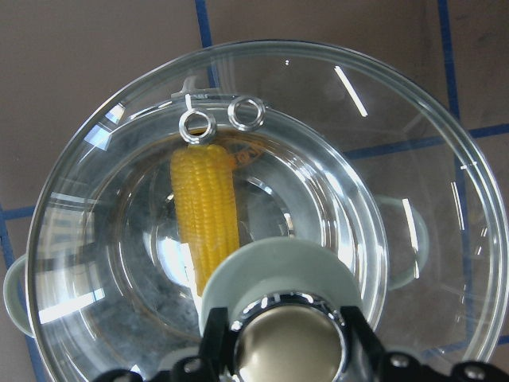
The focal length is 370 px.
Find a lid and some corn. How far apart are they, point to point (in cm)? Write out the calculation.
Lid: at (322, 149), depth ≈ 26.0 cm
Corn: at (200, 169), depth ≈ 25.8 cm
Offset across the image ≈ 8.7 cm
Depth offset = 26.0 - 25.8 = 0.2 cm
Straight-line distance = sqrt(offset across the image^2 + depth offset^2) = sqrt(8.7^2 + 0.2^2) = 8.7 cm
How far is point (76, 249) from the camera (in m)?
0.21
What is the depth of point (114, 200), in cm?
23.3
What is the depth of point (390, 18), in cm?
37.2
